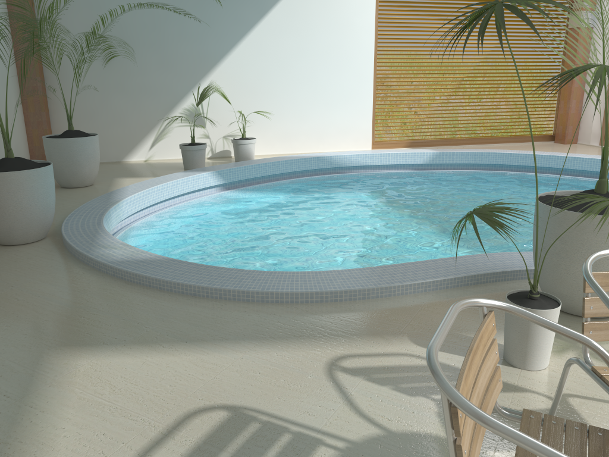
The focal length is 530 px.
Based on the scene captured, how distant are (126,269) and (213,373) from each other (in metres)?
1.44

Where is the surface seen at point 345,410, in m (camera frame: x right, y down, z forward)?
(0.17, 0.77, 2.23)

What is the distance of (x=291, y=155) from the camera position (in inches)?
370

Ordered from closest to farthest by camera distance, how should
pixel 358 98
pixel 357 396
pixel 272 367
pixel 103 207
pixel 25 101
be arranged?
pixel 357 396
pixel 272 367
pixel 103 207
pixel 25 101
pixel 358 98

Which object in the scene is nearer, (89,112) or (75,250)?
(75,250)

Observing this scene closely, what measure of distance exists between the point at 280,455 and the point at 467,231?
13.7 feet

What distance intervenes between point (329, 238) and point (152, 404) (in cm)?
334

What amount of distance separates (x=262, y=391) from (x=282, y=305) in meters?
0.92

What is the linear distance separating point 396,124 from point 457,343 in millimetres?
15090

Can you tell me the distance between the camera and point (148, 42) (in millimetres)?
8312

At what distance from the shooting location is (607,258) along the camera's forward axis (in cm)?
282

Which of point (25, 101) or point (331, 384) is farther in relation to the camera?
point (25, 101)

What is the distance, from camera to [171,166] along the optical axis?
8243mm

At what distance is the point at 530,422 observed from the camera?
5.17 ft

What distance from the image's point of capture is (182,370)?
2544 millimetres

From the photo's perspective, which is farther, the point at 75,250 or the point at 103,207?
the point at 103,207

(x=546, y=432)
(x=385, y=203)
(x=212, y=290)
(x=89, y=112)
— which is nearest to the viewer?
(x=546, y=432)

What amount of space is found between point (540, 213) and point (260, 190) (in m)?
5.10

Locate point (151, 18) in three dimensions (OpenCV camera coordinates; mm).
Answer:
(-2381, -3272, 8231)

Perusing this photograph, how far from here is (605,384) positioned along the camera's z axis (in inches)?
70.1

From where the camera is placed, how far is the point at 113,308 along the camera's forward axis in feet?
10.6

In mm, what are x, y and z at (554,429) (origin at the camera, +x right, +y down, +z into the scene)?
(731, 588, 1541)

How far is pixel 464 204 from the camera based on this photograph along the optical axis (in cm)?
680
